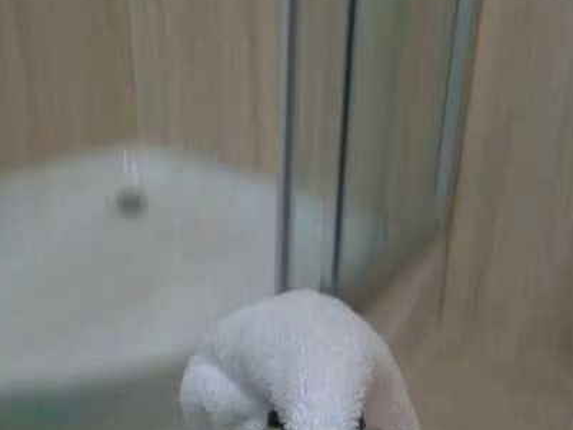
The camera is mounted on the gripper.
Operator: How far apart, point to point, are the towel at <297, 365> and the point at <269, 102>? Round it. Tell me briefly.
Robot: About 76cm apart.
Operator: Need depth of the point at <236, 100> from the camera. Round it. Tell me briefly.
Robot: Looks like 95cm.
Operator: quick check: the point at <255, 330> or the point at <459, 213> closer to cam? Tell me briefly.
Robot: The point at <255, 330> is closest.
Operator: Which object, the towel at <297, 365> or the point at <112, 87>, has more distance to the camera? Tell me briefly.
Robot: That would be the point at <112, 87>.
